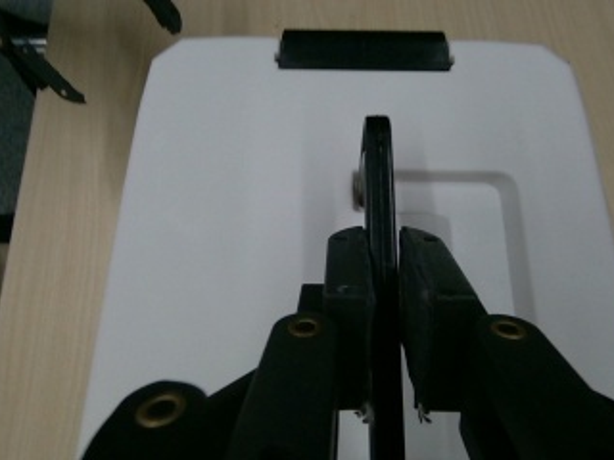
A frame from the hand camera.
Operator: How far into the scene is the handle at pixel x=375, y=161, counting from the camera? Tell me briefly.
Robot: About 9.9 centimetres from the camera.
Operator: Estimate the distance between the camera and point x=444, y=89. Tell me briefly.
Robot: Somewhere near 15.0 centimetres.
Operator: distance camera point x=590, y=436
Tell me briefly.
Robot: Roughly 4.5 centimetres from the viewpoint.
Operator: Check whether the distance from the camera to point x=227, y=248 is below 5 centimetres. (Y/N)
Robot: N
Operator: Which one is closer to the lens, point x=453, y=276 or point x=465, y=206, in this image? Tell me briefly.
Robot: Point x=453, y=276, by the look of it.
